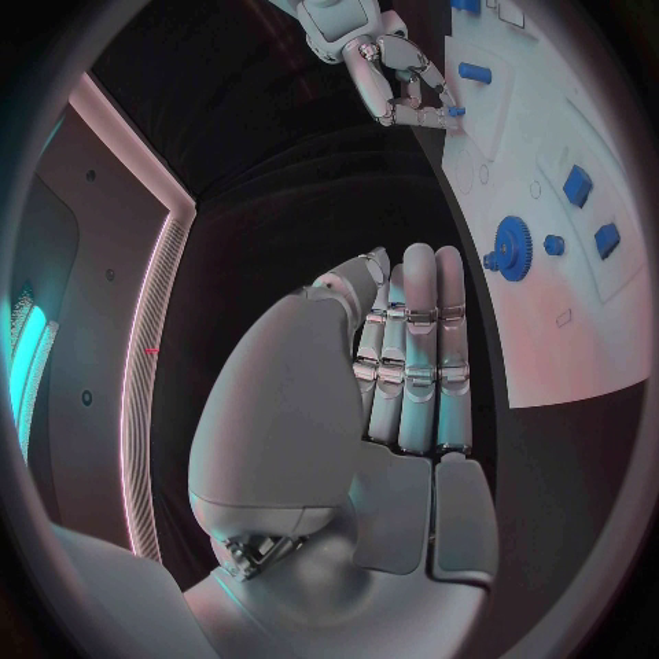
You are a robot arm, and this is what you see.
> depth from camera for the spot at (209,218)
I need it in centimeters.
109.2 cm.
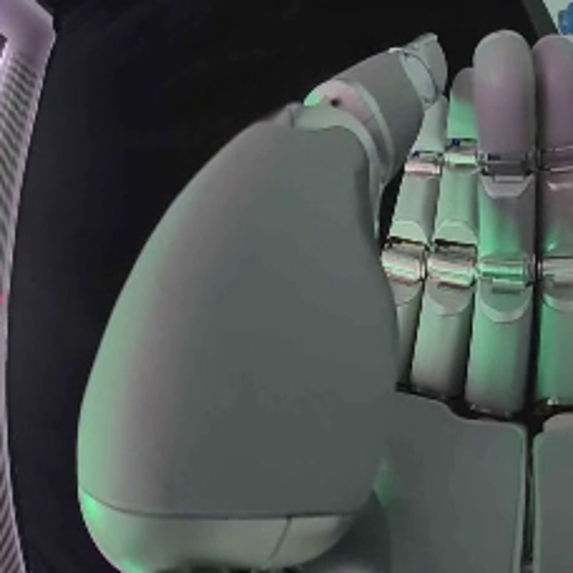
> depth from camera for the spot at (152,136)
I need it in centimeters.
76.9 cm.
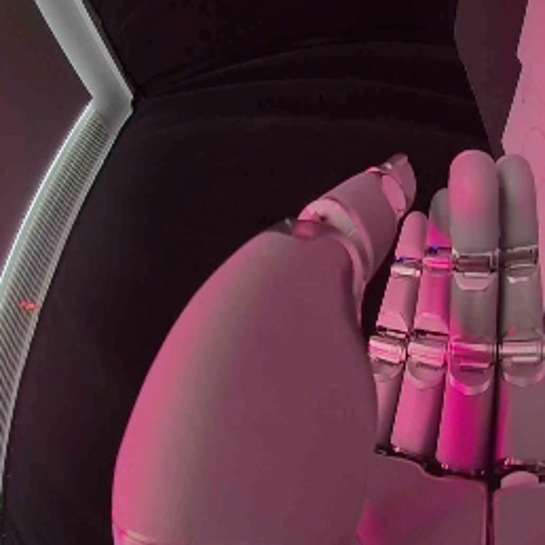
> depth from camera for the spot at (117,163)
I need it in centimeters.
128.5 cm.
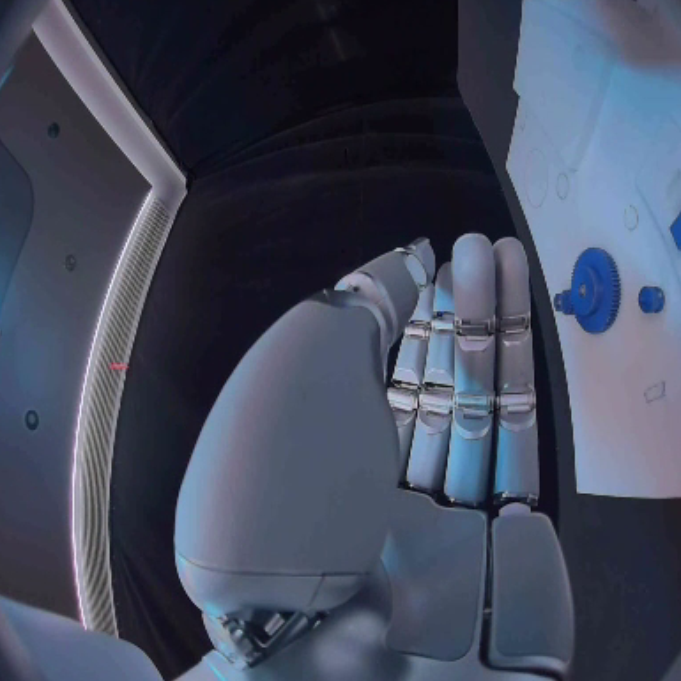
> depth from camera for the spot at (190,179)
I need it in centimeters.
140.8 cm.
